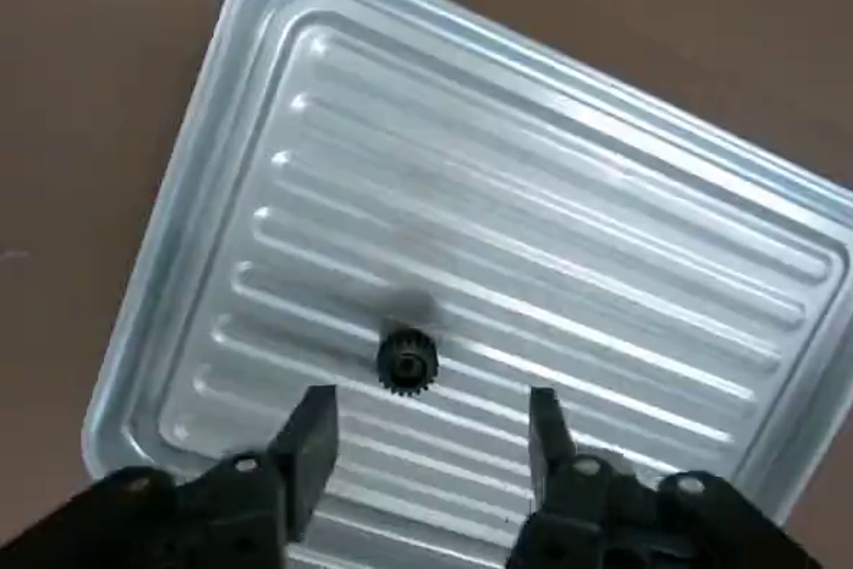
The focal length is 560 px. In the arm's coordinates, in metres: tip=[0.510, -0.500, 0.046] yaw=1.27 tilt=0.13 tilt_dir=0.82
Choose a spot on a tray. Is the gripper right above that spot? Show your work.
Tray: pixel (287, 6)
Spot straight below the gripper: (429, 358)
Gap right in the picture ≈ -0.041 m
Gap up in the picture ≈ 0.115 m
Picture right, in the arm's axes = (cos(yaw), sin(yaw)) = (cos(1.27), sin(1.27)) = (0.296, 0.955)
Picture up, in the arm's axes = (-sin(yaw), cos(yaw)) = (-0.955, 0.296)
Move = gap right × picture right + gap up × picture up = -0.041 × (0.296, 0.955) + 0.115 × (-0.955, 0.296) = (-0.122, -0.005) m
New position = tip + move = (0.510, -0.500) + (-0.122, -0.005) = (0.388, -0.505) m
Distance to move = √((-0.122)² + (-0.005)²) = 0.122 m
Lined up (within 0.02 m)? 0.122 ≥ 0.02, so no
